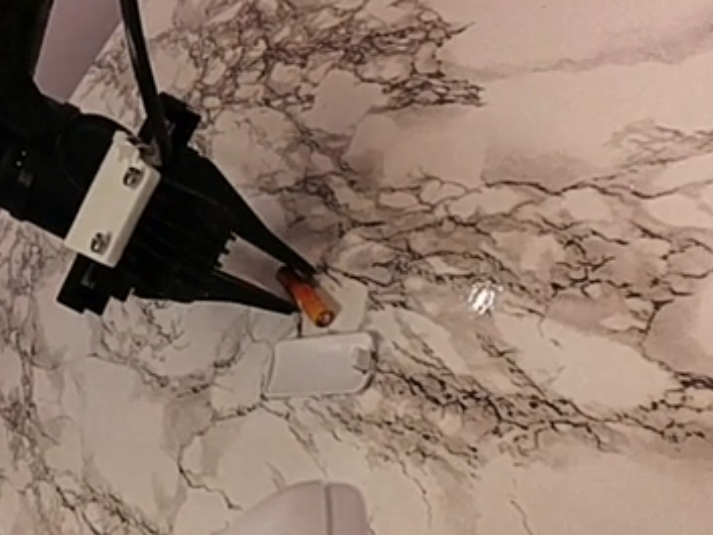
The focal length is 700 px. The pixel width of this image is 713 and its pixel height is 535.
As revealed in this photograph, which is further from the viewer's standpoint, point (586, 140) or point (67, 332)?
point (67, 332)

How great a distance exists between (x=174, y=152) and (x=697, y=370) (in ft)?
0.716

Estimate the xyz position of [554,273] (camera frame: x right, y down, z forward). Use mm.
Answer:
(76, 2, 259)

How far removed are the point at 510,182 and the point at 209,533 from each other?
0.208 m

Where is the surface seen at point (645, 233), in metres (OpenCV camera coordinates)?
(0.107, -0.013, 0.242)

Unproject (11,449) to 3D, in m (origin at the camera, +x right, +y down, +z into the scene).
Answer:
(-0.250, 0.135, 0.454)

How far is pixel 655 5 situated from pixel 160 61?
44.1 cm

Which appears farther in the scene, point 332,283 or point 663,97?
point 332,283

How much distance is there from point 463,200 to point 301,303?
9.0cm

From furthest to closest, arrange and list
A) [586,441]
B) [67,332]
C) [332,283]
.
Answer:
[67,332] > [332,283] > [586,441]

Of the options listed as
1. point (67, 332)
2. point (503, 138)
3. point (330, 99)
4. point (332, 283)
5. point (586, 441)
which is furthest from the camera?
point (67, 332)

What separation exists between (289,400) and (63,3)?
2.034ft

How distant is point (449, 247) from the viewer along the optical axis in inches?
11.69

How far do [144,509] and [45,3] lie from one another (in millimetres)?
255

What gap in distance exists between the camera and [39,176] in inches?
10.64

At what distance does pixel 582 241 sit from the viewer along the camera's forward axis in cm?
25.8

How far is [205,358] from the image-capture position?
364mm

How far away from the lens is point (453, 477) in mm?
246

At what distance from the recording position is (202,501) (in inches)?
12.43

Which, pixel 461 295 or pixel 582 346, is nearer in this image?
pixel 582 346

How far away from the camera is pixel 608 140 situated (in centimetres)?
26.8

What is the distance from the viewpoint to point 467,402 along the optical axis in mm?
258

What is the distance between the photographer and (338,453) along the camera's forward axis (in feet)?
0.927
